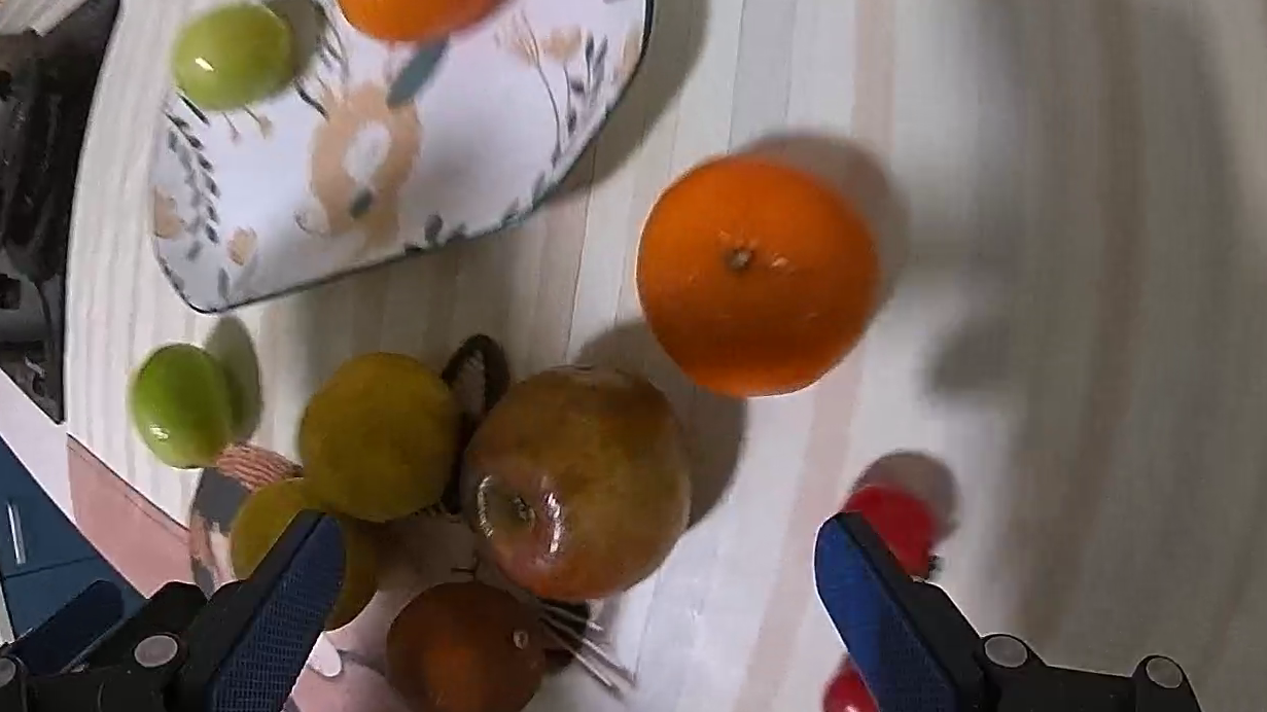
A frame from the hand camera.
Operator: Looking at the brownish mottled fruit at pixel (573, 472), how wide is it?
Robot: About 5.9 centimeters, judging by the image.
Operator: Which is farther from the spot the photo was taken from, the brownish mottled fruit at pixel (573, 472) or the yellow fruit at pixel (379, 440)?
Robot: Looks like the yellow fruit.
Operator: With the gripper opened to 3 centimeters, will the orange at pixel (757, 278) fit between the fingers?
Robot: no
Operator: Between the brownish mottled fruit at pixel (573, 472) and the orange at pixel (757, 278), what's the distance?
Robot: It comes to 6.2 centimeters.
Operator: From the camera, how far is the orange at pixel (757, 278)?
Robot: Somewhere near 13.6 centimeters.
